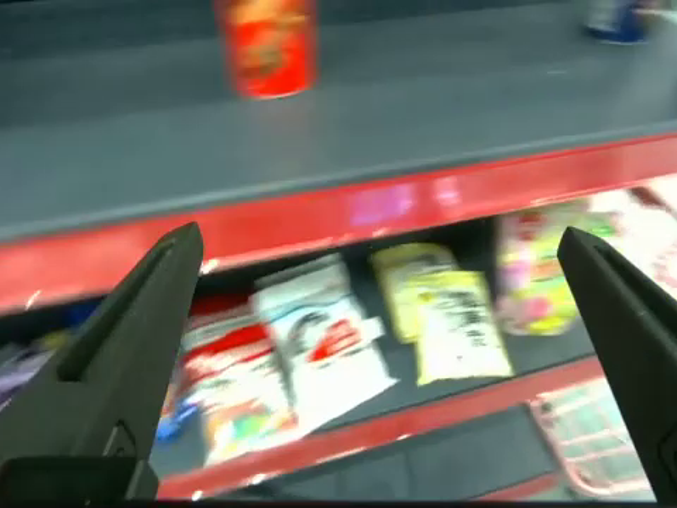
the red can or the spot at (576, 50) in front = the red can
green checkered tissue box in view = no
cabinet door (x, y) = no cabinet door visible
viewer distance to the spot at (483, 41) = 52 cm
